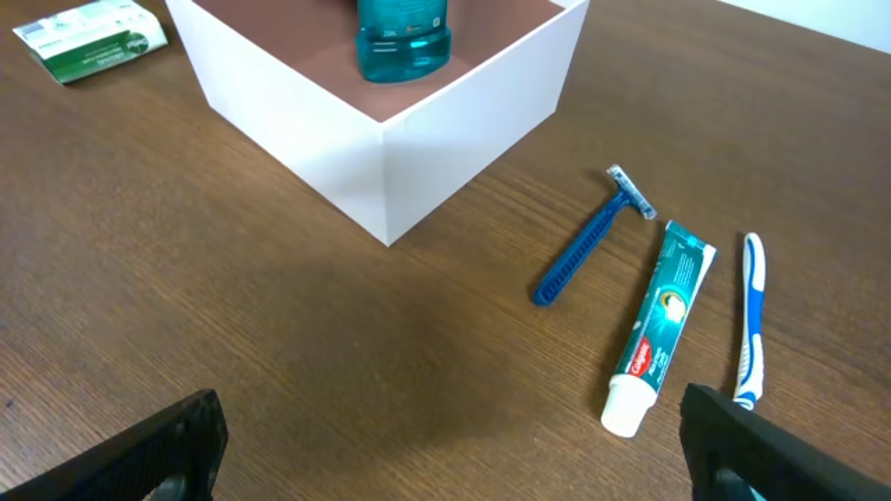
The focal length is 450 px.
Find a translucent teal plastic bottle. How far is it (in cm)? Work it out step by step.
Pixel: (404, 41)
Edge pixels: (357, 41), (450, 41)
Apparent size = 450 - 357 = 93 px
Real size ~ 7.5 cm
Distance from the camera = focal length * real size / apparent size = 450 * 7.5 / 93 = 36.3 cm
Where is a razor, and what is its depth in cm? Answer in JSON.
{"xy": [629, 196], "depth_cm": 30.5}
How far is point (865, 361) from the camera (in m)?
0.25
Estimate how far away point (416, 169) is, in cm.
25.0
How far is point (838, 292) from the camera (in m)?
0.28
